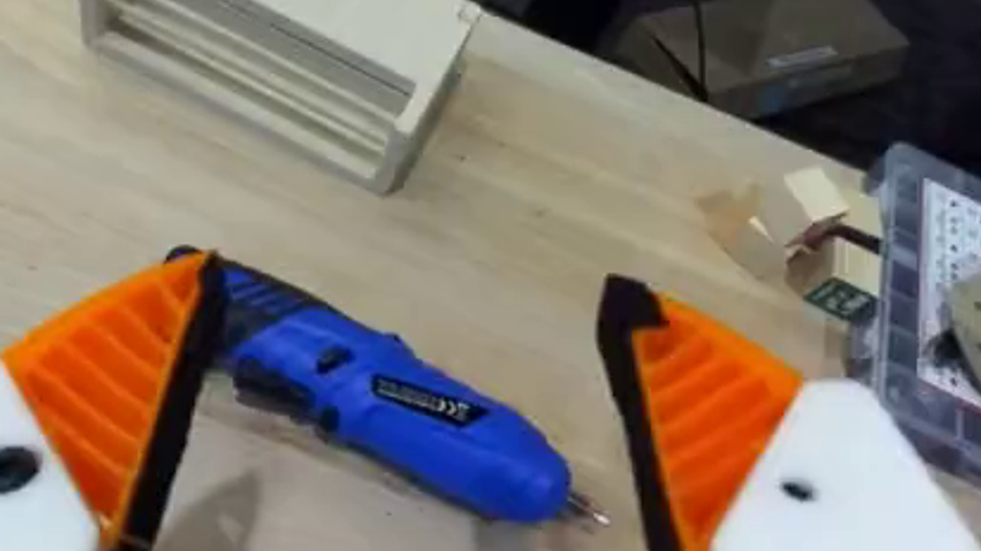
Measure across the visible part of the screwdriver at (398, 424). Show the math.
Actual size ~ 4.4 cm
Edge pixels: (381, 461), (426, 367)
Size in pixels = sqrt((426 - 381)**2 + (461 - 367)**2) = 104 px
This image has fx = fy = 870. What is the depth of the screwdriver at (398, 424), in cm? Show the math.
Depth = focal length * actual size / size in pixels = 870 * 4.4 / 104 = 36.8 cm
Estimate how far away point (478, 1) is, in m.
1.888
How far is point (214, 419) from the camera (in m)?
0.381
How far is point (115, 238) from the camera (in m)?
0.413
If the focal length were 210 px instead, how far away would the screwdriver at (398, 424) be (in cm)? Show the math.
Depth = focal length * actual size / size in pixels = 210 * 4.4 / 104 = 8.9 cm
